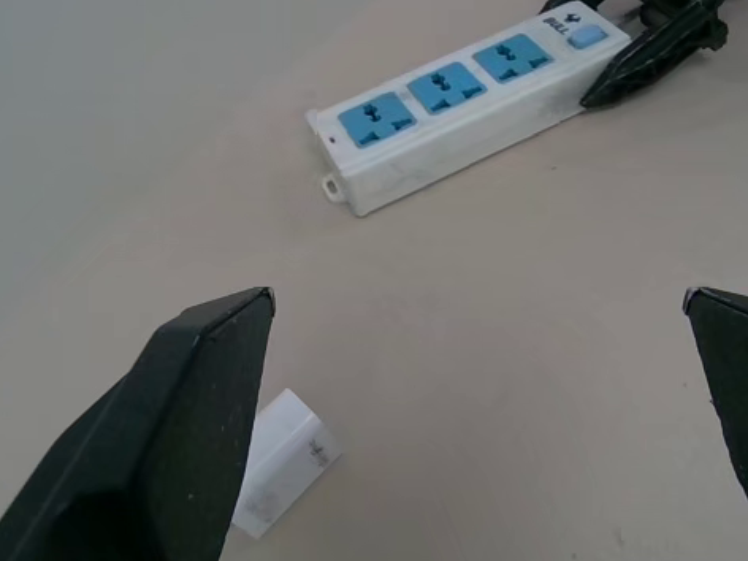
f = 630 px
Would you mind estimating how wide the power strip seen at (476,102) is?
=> Roughly 5.7 centimeters.
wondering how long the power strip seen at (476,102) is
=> Roughly 16.5 centimeters.
